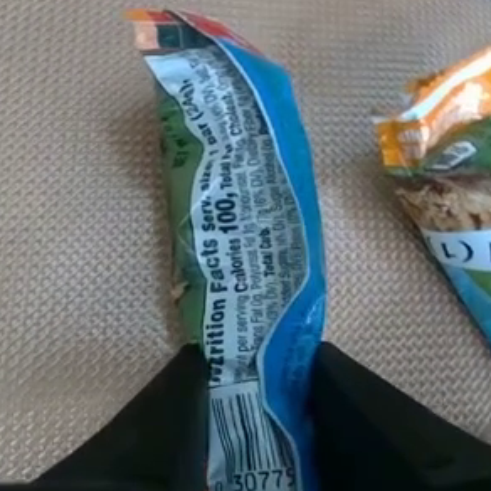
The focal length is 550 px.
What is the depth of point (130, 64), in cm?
13.0
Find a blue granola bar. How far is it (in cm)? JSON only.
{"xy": [248, 221], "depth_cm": 10.0}
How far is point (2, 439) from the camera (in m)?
0.105
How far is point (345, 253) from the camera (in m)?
0.130
